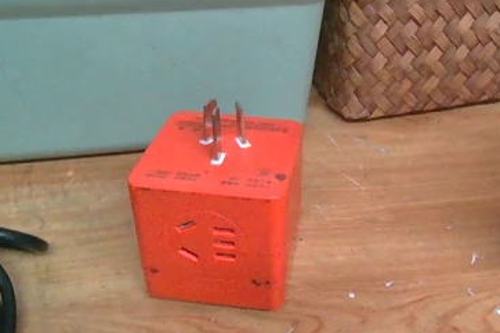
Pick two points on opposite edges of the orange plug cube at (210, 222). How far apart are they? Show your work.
Actual span ≈ 8.1 cm
Endpoints: (201, 301), (223, 113)
Span in pixels = sqrt((223 - 201)^2 + (301 - 113)^2) = 189 px
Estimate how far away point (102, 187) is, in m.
0.29
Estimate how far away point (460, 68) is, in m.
0.34
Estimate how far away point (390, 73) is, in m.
0.33
